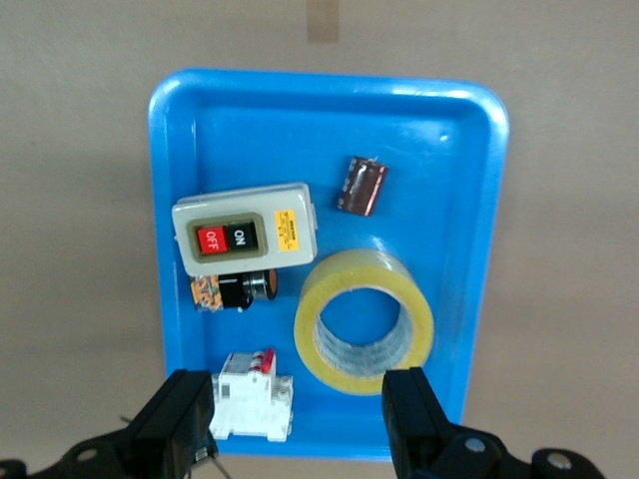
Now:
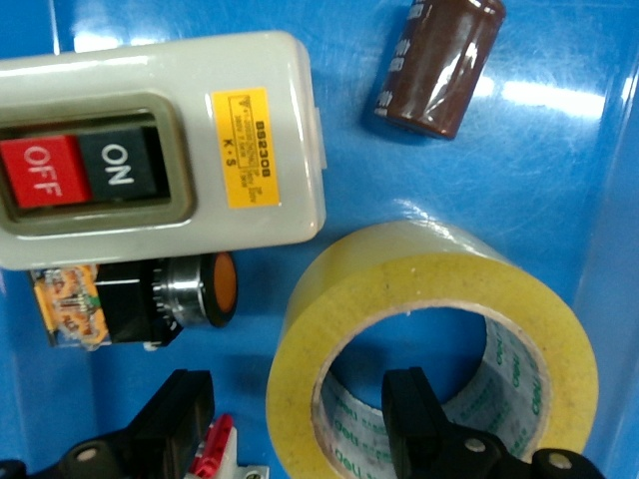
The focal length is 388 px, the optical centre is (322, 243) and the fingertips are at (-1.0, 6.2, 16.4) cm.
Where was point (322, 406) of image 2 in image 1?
[318, 333]
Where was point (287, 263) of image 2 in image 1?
[300, 271]
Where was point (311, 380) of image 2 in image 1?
[313, 320]
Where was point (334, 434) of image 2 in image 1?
[324, 347]
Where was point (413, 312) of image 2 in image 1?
[353, 290]
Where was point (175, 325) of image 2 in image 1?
[248, 301]
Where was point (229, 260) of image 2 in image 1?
[274, 272]
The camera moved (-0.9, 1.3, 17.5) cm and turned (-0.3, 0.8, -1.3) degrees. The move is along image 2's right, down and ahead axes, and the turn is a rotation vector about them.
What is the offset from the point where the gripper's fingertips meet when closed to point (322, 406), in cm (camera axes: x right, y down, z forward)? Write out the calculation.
Match in image 1: (318, 333)
Lens distortion: small
Without the rotation = (318, 333) rotated by (0.3, -0.8, 1.3) degrees = (311, 331)
Parallax in y = 331 − 406 = -75 px
Pixels from centre = 331 − 243 = 88 px
Depth = (focal length × move down − pixels from centre × move ahead) / parallax = (388 × 1.3 − 88 × 17.5) / (-75) = (504.4 − 1540) / (-75) = -1035.6 / (-75) = 13.8 cm
Right of the camera = (x − centre x) × depth / focal length = (322 − 322) × 13.8 / 388 = 0.0 cm
Down from the camera = (y − centre y) × depth / focal length = (406 − 243) × 13.8 / 388 = 5.8 cm
Offset = (right, down, depth) − fingertips = (0.0, 5.8, 13.8) − (-1.0, 6.2, 16.4) = (1.0, -0.4, -2.6) cm
Would the fingertips close on that exact spot? yes
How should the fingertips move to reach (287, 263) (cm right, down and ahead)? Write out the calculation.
Match in image 1: (300, 271)
Lens distortion: small
Without the rotation = (300, 271) rotated by (0.3, -0.8, 1.3) degrees = (294, 268)
Parallax in x = 294 − 287 = 7 px, too small to triangulate
Estimated depth ≈ 16.3 cm
Right of the camera = (x − centre x) × depth / focal length = (287 − 322) × 16.3 / 388 = -1.5 cm
Down from the camera = (y − centre y) × depth / focal length = (263 − 243) × 16.3 / 388 = 0.8 cm
Offset = (right, down, depth) − fingertips = (-1.5, 0.8, 16.3) − (-1.0, 6.2, 16.4) = (-0.5, -5.4, -0.1) cm
Would the fingertips close on that exact spot? no
